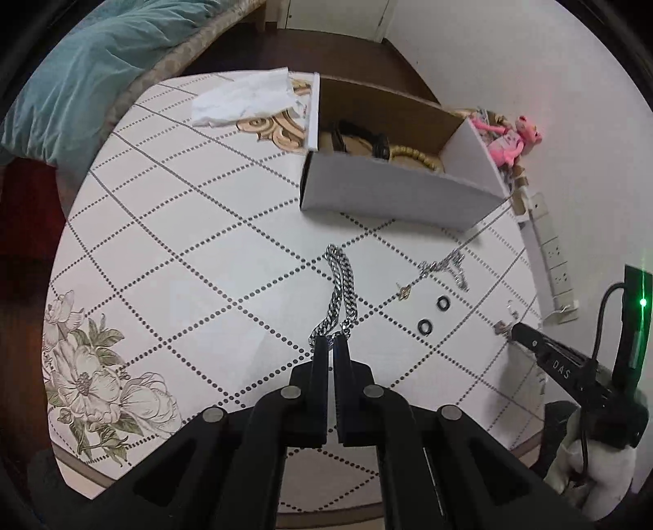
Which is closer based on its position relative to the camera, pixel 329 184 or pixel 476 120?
pixel 329 184

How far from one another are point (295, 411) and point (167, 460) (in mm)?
44

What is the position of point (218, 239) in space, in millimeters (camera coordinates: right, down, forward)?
(-86, -29, 184)

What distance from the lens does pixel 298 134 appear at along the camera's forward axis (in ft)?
0.783

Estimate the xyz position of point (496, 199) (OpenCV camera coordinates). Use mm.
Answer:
(150, -69, 179)

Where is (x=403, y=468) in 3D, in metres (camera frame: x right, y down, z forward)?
(0.018, 0.046, 0.045)

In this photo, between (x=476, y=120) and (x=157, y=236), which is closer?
(x=157, y=236)

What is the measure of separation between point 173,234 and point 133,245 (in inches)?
1.61

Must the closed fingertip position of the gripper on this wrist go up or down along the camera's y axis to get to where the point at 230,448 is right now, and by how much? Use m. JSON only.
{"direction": "down", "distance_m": 0.018}

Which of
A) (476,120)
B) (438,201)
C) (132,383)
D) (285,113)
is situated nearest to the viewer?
(132,383)

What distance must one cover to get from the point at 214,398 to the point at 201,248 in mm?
114

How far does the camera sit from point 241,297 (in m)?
0.174

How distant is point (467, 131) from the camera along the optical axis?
213 millimetres

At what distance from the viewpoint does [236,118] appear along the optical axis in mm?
225

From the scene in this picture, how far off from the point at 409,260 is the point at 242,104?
256mm

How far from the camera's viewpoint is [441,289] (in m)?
0.212

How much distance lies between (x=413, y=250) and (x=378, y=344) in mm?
92

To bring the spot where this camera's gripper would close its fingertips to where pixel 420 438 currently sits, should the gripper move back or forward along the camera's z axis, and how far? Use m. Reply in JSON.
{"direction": "back", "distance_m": 0.076}

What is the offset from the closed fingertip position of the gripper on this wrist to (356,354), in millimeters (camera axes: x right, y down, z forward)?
(22, 22, 48)

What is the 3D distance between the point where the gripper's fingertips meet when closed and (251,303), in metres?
0.072

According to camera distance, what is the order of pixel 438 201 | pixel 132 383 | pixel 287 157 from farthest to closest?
pixel 287 157, pixel 438 201, pixel 132 383

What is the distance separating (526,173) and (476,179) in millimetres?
749

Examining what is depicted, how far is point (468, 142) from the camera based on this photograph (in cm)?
21.6

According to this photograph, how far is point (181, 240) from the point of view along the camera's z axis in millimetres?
177

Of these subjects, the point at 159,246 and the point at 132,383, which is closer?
the point at 132,383

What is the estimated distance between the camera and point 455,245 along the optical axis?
0.761 feet

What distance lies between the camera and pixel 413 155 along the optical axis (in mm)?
256
